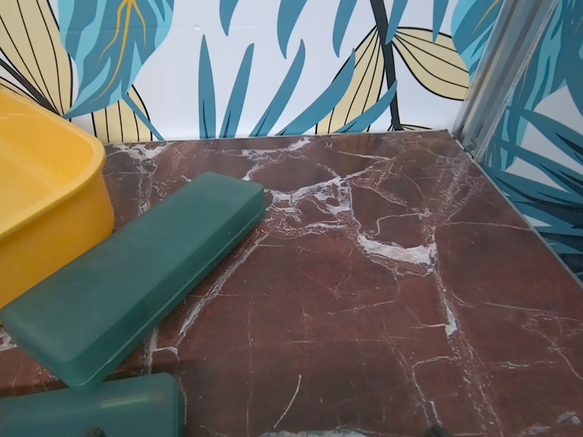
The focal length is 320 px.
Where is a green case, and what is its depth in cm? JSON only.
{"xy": [86, 316], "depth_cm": 17.2}
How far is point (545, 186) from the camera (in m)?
0.344
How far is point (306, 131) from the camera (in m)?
0.438
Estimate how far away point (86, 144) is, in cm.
25.2
